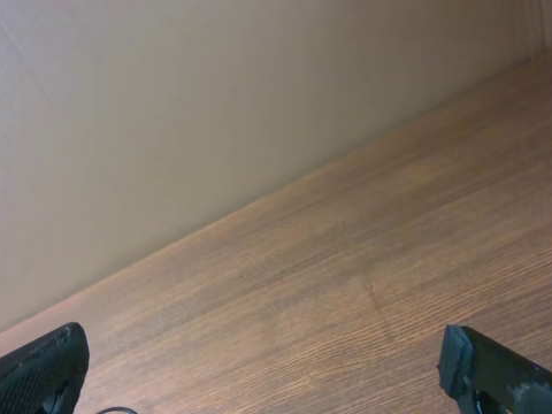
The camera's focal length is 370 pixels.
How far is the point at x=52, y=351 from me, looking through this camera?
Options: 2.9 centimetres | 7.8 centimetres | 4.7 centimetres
7.8 centimetres
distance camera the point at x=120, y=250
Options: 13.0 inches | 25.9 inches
25.9 inches
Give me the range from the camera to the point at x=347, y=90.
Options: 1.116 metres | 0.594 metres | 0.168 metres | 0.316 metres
0.594 metres
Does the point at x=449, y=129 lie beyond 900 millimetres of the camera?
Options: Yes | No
No
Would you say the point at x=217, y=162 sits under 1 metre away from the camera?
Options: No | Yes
Yes
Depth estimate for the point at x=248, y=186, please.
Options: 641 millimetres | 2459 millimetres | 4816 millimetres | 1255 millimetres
641 millimetres
